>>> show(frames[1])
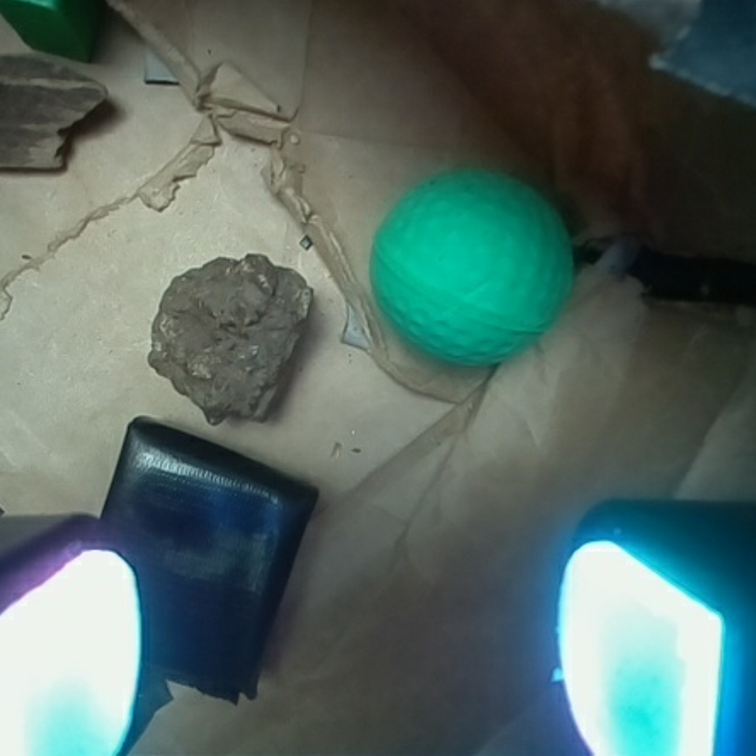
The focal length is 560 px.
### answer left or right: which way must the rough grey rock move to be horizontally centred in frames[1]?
Right

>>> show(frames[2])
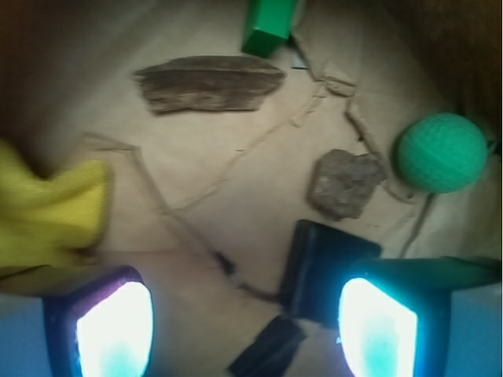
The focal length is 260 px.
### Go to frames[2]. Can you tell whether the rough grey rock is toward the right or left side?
Right

